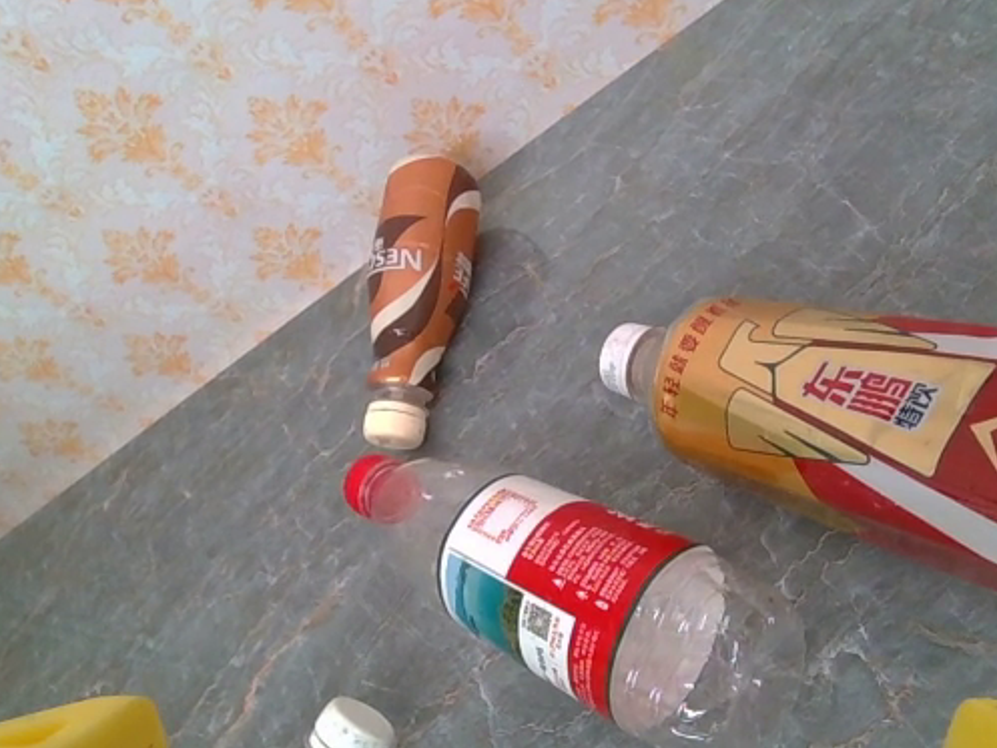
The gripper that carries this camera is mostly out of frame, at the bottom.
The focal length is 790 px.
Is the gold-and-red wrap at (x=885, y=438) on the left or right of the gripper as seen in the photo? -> right
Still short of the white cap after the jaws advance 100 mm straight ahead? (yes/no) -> yes
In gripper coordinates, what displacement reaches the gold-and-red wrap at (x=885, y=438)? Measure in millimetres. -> 93 mm to the right, 22 mm down, 128 mm forward
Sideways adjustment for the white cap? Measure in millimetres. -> 82 mm to the left
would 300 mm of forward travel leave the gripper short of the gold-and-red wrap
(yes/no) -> no
